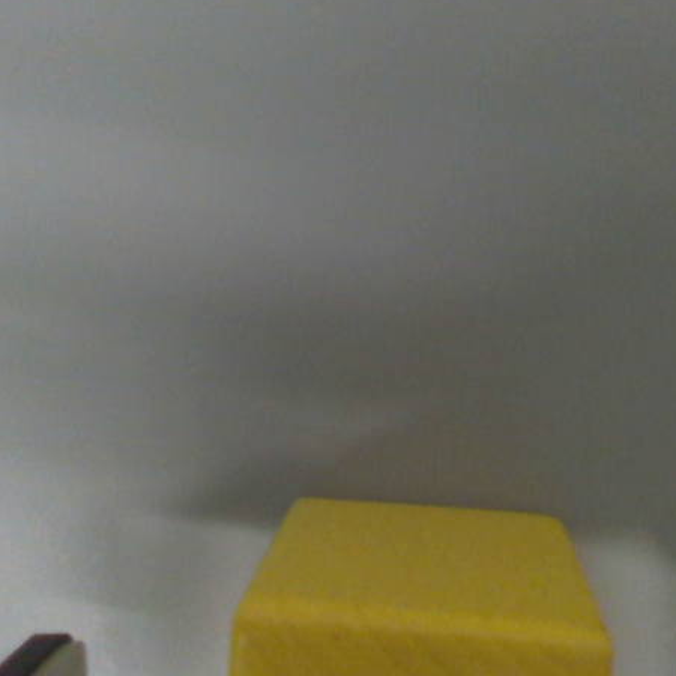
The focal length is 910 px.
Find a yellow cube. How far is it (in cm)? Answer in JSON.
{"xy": [368, 589], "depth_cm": 12.8}
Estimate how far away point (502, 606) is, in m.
0.126
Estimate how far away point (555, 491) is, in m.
0.155
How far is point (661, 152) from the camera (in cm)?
14.6
